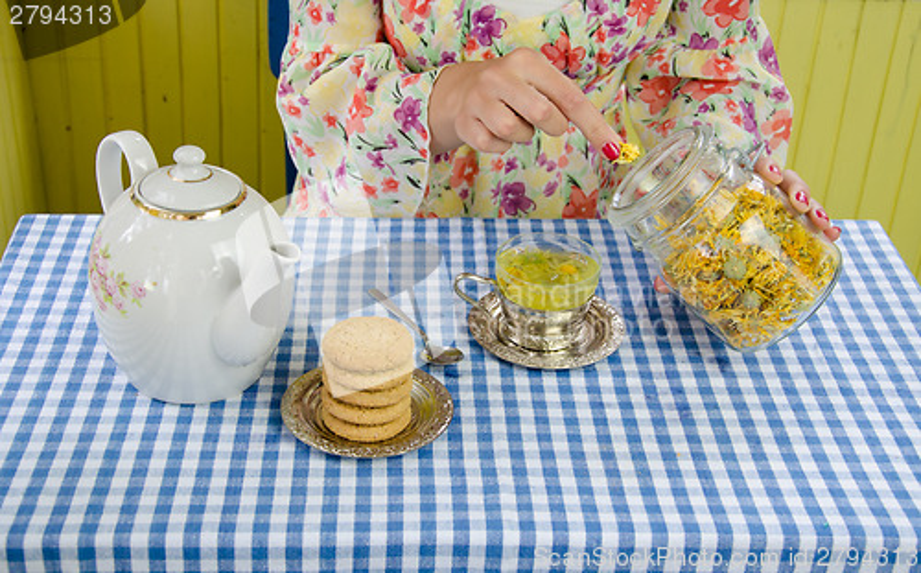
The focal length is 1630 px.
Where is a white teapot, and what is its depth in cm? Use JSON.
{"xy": [186, 273], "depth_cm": 108.3}
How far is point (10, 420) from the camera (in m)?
1.137
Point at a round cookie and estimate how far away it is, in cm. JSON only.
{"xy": [369, 345], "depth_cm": 111.3}
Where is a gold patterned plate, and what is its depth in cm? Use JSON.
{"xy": [402, 443], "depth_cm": 112.0}
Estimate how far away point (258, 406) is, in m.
1.166
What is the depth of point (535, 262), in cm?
125.9
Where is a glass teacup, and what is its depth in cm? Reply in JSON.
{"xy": [542, 290], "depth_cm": 121.9}
